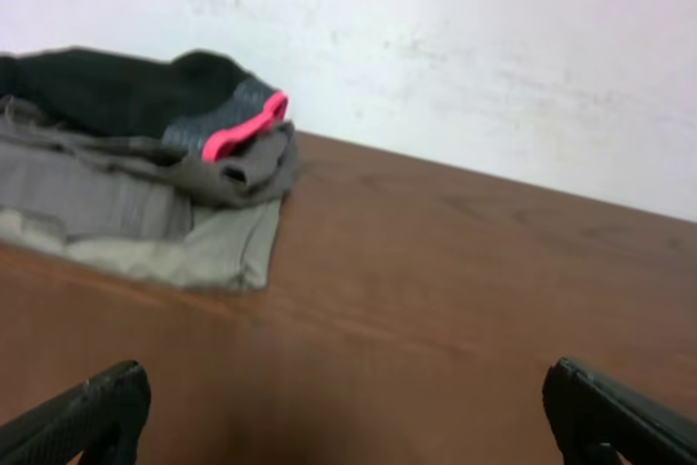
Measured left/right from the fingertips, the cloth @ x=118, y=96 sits 199 millimetres left.
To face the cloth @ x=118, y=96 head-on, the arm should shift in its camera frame up.
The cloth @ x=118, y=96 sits 357 millimetres from the camera.
